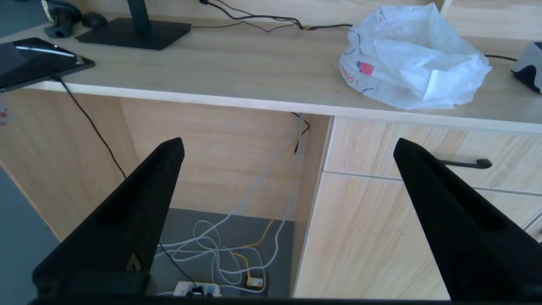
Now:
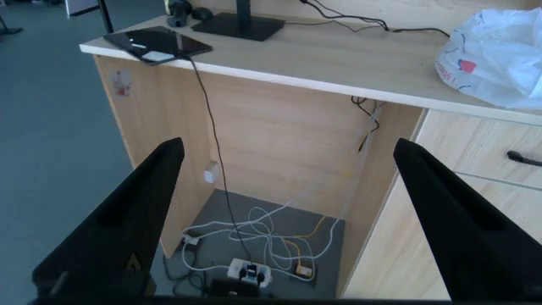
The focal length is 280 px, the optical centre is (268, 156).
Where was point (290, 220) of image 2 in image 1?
[237, 230]
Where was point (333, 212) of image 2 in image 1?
[279, 215]
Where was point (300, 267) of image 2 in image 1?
[250, 279]
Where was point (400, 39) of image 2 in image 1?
[314, 37]
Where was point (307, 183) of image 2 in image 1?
[249, 190]
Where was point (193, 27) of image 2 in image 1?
[78, 37]
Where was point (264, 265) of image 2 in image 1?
[212, 283]
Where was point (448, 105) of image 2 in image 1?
[351, 111]
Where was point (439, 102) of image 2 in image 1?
[343, 108]
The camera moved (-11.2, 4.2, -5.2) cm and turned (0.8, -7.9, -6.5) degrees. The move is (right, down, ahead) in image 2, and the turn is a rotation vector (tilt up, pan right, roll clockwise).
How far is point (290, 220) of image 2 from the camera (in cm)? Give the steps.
Match in image 1: (237, 230)
Lens distortion: small
With the camera's turn undone = (237, 230) rotated by (-0.8, 7.9, 6.5) degrees = (267, 232)
Parallax in x = 267 − 290 = -23 px
Pixels from centre = 267 − 268 = -1 px
Depth = (focal length × move right − pixels from centre × move ahead) / parallax = (280 × (-11.2) − (-1) × (-5.2)) / (-23) = (-3136 − 5.2) / (-23) = -3141.2 / (-23) = 136.6 cm
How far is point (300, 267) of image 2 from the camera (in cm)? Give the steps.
Match in image 1: (250, 279)
Lens distortion: small
With the camera's turn undone = (250, 279) rotated by (-0.8, 7.9, 6.5) degrees = (274, 283)
Parallax in x = 274 − 300 = -26 px
Pixels from centre = 274 − 268 = 6 px
Depth = (focal length × move right − pixels from centre × move ahead) / parallax = (280 × (-11.2) − 6 × (-5.2)) / (-26) = (-3136 − (-31.2)) / (-26) = -3104.8 / (-26) = 119.4 cm
